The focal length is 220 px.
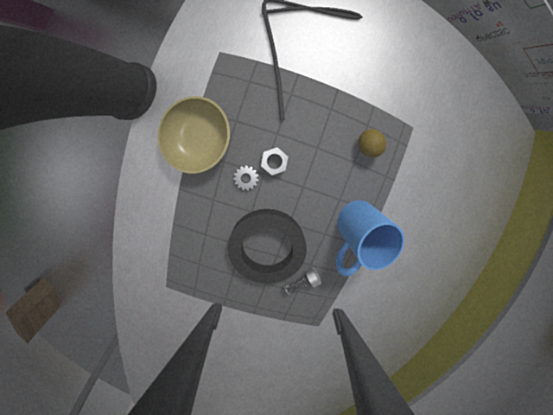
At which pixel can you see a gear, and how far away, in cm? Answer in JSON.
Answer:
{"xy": [241, 181], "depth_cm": 30.3}

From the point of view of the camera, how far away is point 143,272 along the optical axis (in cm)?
35.9

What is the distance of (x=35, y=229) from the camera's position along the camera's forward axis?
4.387 ft

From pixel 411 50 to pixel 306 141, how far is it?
242 mm

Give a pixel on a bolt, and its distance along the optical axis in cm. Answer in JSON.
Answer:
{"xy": [303, 281], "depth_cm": 33.9}

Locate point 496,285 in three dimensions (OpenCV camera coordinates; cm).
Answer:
(53.7, 19.1, 33.1)

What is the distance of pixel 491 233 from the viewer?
35.8cm

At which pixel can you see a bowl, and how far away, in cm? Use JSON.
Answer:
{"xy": [193, 134], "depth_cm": 28.4}

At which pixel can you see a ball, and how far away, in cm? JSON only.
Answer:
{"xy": [371, 143], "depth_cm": 26.0}

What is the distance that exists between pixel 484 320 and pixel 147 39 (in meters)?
1.982

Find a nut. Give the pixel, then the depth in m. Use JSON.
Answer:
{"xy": [274, 169], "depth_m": 0.289}

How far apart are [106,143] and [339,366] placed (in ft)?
5.577

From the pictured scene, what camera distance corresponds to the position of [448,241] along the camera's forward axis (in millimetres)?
356

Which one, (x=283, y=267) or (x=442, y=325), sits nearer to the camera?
(x=283, y=267)

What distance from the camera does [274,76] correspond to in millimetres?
266

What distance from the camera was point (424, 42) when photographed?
0.793 feet

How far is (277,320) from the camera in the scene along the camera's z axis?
39.6 centimetres

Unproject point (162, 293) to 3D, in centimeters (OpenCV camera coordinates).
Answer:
(-22.1, 16.7, 37.4)

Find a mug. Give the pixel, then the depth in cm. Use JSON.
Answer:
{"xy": [374, 244], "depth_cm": 30.4}

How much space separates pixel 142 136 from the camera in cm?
28.5

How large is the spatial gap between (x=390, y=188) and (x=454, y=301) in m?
0.410

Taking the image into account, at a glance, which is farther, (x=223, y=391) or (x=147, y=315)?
(x=223, y=391)

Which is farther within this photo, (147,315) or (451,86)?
(147,315)
